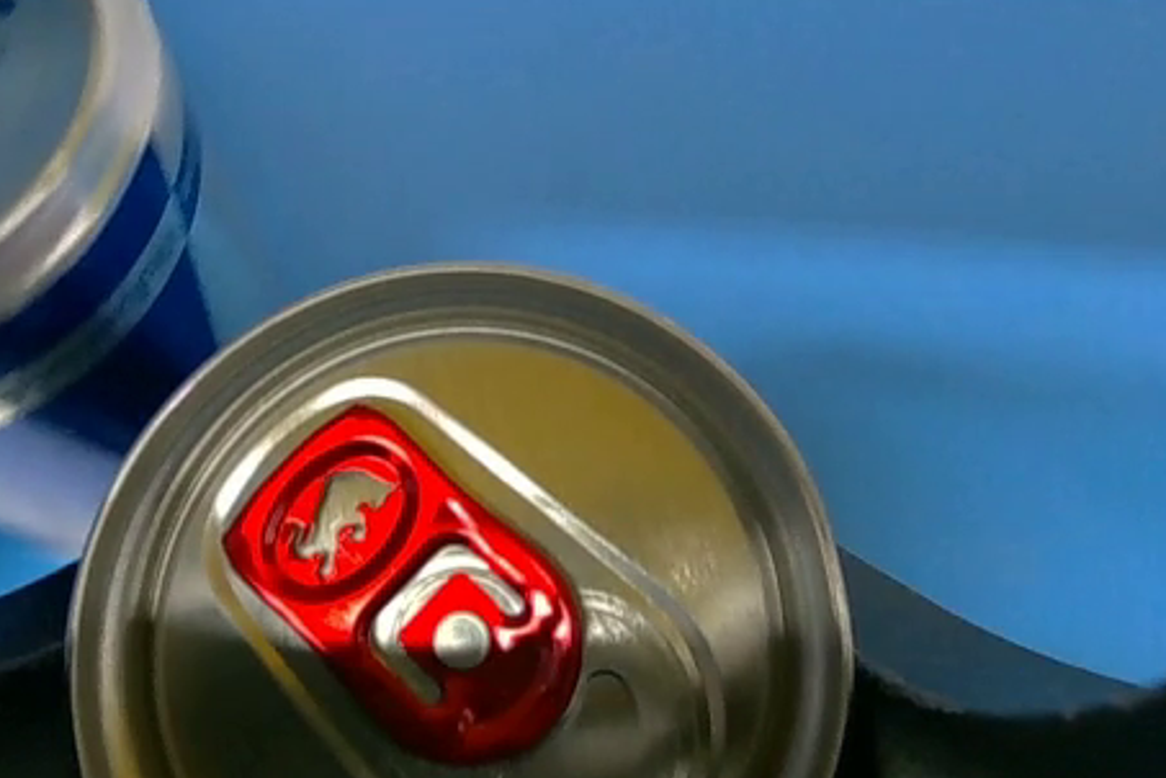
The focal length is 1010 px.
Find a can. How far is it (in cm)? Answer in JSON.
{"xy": [462, 658], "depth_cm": 7.1}
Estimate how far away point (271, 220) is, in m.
0.232
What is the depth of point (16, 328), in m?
0.083
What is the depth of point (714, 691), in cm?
7.2
